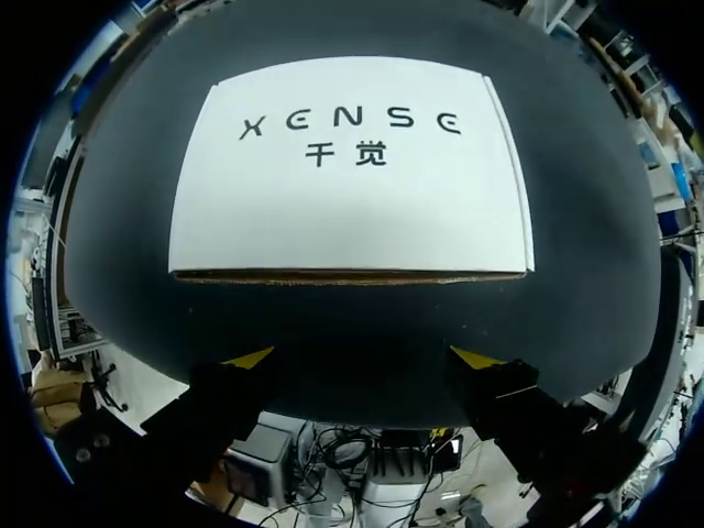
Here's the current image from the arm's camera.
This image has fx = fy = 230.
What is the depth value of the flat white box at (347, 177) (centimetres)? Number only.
9.7
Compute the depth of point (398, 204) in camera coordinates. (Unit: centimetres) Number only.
9.7
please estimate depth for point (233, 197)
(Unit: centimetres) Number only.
9.7
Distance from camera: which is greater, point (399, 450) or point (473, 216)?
point (399, 450)
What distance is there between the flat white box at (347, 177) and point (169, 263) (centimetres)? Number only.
10.6
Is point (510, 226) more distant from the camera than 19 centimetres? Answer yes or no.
No.
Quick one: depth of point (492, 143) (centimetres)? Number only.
9.9
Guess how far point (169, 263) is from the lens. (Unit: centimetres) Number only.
9.5
